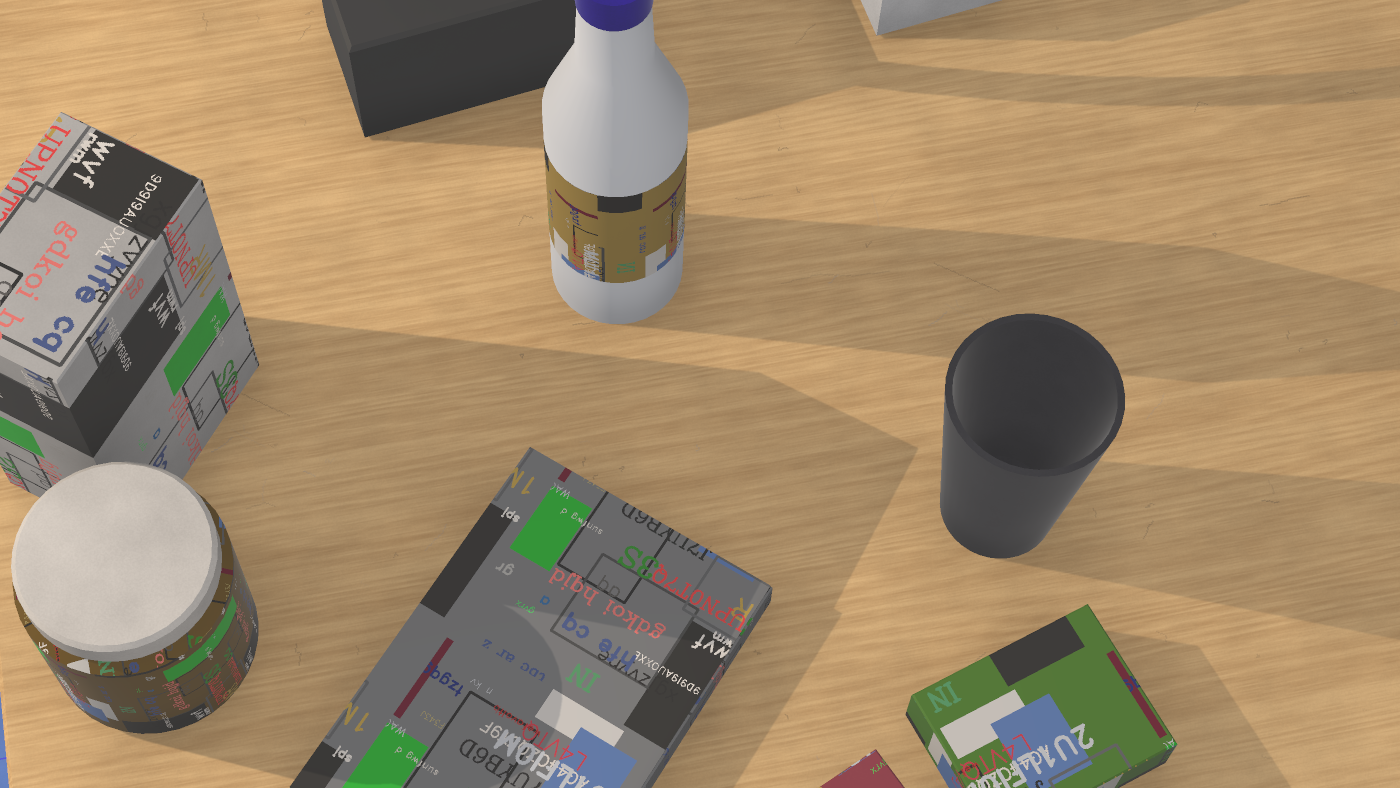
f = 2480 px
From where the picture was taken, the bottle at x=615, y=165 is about 100 centimeters away.
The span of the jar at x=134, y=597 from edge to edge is 8 centimeters.
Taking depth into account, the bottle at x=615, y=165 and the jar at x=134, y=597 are 25 centimeters apart.
